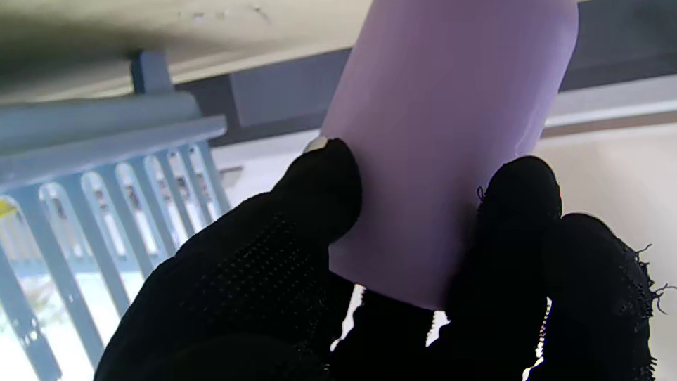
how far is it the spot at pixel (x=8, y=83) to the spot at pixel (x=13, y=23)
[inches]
6.2 in
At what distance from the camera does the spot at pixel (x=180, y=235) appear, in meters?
0.259 m
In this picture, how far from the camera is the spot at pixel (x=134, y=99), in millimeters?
240 mm
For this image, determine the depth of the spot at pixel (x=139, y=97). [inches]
9.6 in
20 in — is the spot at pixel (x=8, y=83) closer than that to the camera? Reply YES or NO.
YES
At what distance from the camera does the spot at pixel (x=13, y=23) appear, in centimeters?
16.8 cm
